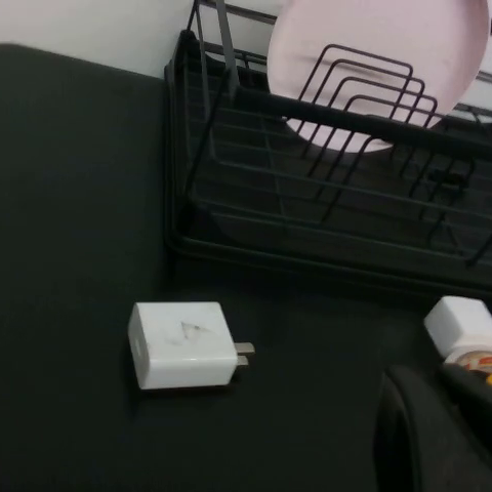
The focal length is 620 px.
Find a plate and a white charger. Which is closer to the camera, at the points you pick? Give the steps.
Plate: at (431, 41), depth ≈ 58.4 cm
White charger: at (182, 345), depth ≈ 34.9 cm
Comparison: 34.9 < 58.4
Closer: white charger
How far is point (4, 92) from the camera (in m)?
0.565
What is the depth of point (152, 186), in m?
0.514
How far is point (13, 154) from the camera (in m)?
0.499
